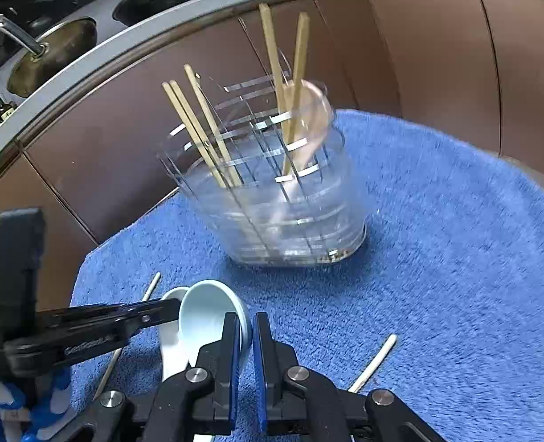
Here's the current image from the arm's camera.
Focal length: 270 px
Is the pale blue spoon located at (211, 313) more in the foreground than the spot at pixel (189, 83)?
Yes

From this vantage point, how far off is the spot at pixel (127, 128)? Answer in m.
~0.485 m

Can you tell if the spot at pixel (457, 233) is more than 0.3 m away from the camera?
No

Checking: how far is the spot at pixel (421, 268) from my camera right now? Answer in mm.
~196 mm

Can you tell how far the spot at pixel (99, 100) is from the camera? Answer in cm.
~42.9 cm

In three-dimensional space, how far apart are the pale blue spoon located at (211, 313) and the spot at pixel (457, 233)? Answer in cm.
~21.3 cm

